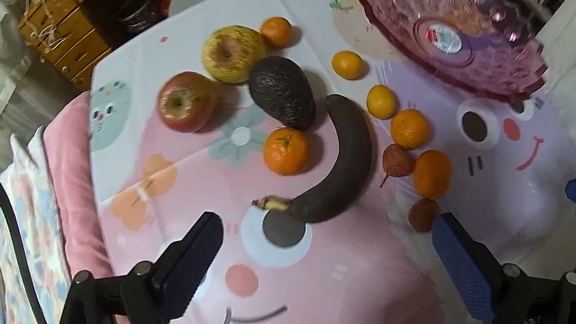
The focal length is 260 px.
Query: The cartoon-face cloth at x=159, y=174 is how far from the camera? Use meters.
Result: 0.240 meters.
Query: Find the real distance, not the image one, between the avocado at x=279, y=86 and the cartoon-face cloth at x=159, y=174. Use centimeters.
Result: 16.8 centimeters.
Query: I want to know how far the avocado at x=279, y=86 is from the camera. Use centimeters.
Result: 22.3 centimeters.
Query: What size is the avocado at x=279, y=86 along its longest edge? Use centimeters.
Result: 7.8 centimeters.
